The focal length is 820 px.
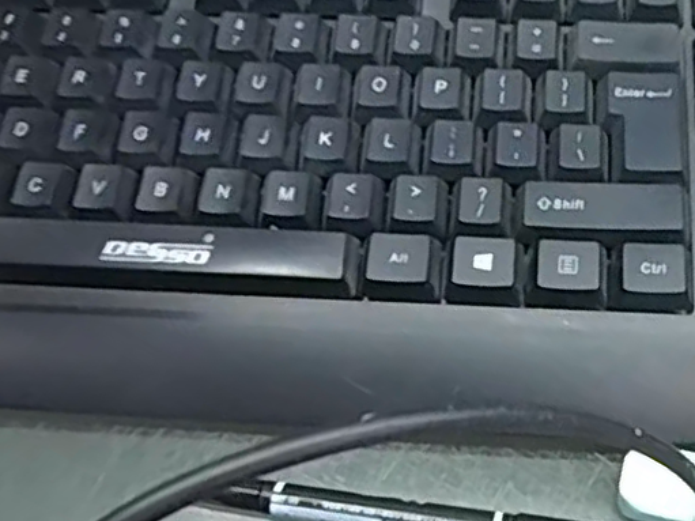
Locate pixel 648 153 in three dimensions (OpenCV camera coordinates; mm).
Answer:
(89, -32, 236)

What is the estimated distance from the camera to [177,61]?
10.85 inches

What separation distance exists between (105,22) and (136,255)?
0.09 m

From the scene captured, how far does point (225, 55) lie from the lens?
27.4 cm

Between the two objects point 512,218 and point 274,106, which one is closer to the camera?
point 512,218

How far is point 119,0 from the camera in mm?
289

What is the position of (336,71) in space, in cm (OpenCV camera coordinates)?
(-0.2, -5.9, 26.5)

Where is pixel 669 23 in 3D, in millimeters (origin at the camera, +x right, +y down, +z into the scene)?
(103, -75, 254)

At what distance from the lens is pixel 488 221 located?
9.26 inches

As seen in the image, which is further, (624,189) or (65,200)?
(65,200)

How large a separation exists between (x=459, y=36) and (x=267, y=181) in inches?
2.99

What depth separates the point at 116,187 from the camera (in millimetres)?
260

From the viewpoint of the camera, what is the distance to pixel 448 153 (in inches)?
9.64

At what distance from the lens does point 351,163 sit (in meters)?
0.25

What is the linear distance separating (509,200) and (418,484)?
3.41 inches

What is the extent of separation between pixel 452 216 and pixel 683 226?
6.6cm

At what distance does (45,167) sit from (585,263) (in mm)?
164

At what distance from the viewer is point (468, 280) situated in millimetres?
228

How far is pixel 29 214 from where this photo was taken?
0.862ft

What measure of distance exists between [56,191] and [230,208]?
55mm
